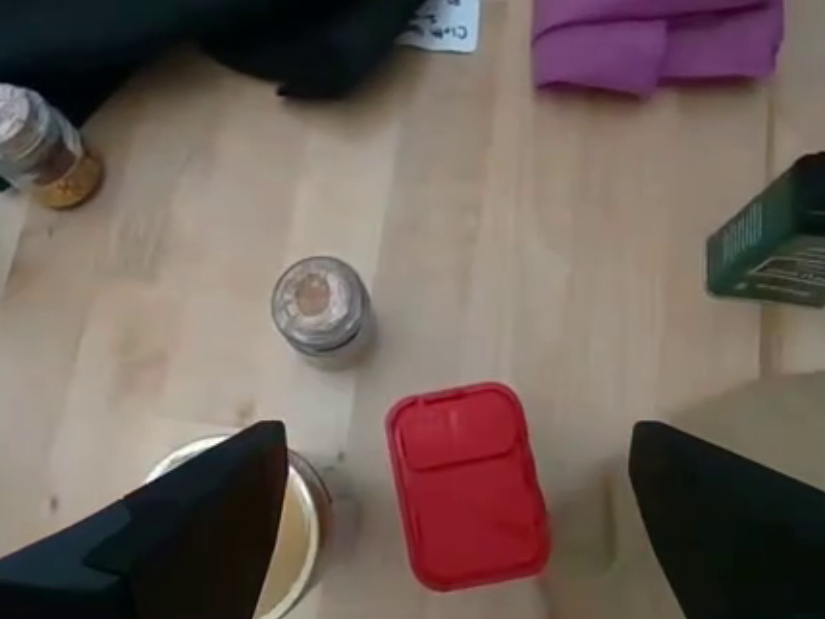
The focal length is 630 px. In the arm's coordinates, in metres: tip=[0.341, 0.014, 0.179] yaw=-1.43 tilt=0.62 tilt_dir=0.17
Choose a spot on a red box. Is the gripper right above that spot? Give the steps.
Red box: at (477, 533)
Where the gripper would land: (436, 490)
Offset right in the picture ≈ 0.013 m
Offset up in the picture ≈ -0.014 m
Picture right, in the arm's axes = (cos(yaw), sin(yaw)) = (cos(-1.43), sin(-1.43)) = (0.140, -0.990)
Picture up, in the arm's axes = (-sin(yaw), cos(yaw)) = (0.990, 0.140)
Move = offset right × picture right + offset up × picture up = 0.013 × (0.140, -0.990) + (-0.014) × (0.990, 0.140) = (-0.012, -0.015) m
Goal = tip + move = (0.341, 0.014) + (-0.012, -0.015) = (0.329, -0.001) m
Length of the move = √((-0.012)² + (-0.015)²) = 0.019 m
Lined up (within 0.02 m)? 0.019 < 0.02, so yes
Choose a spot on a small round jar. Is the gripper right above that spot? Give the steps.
Small round jar: at (322, 301)
Where the gripper would land: (436, 490)
Offset right in the picture ≈ -0.044 m
Offset up in the picture ≈ 0.075 m
Picture right, in the arm's axes = (cos(yaw), sin(yaw)) = (cos(-1.43), sin(-1.43)) = (0.140, -0.990)
Picture up, in the arm's axes = (-sin(yaw), cos(yaw)) = (0.990, 0.140)
Move = offset right × picture right + offset up × picture up = -0.044 × (0.140, -0.990) + 0.075 × (0.990, 0.140) = (0.068, 0.054) m
Goal = tip + move = (0.341, 0.014) + (0.068, 0.054) = (0.409, 0.068) m
Length of the move = √(0.068² + 0.054²) = 0.087 m
Lined up (within 0.02 m)? 0.087 ≥ 0.02, so no
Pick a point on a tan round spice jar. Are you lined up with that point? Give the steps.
Tan round spice jar: at (22, 137)
Where the gripper would land: (436, 490)
Offset right in the picture ≈ -0.180 m
Offset up in the picture ≈ 0.154 m
Picture right, in the arm's axes = (cos(yaw), sin(yaw)) = (cos(-1.43), sin(-1.43)) = (0.140, -0.990)
Picture up, in the arm's axes = (-sin(yaw), cos(yaw)) = (0.990, 0.140)
Move = offset right × picture right + offset up × picture up = -0.180 × (0.140, -0.990) + 0.154 × (0.990, 0.140) = (0.127, 0.200) m
Goal = tip + move = (0.341, 0.014) + (0.127, 0.200) = (0.468, 0.214) m
Length of the move = √(0.127² + 0.200²) = 0.237 m
Lined up (within 0.02 m)? 0.237 ≥ 0.02, so no
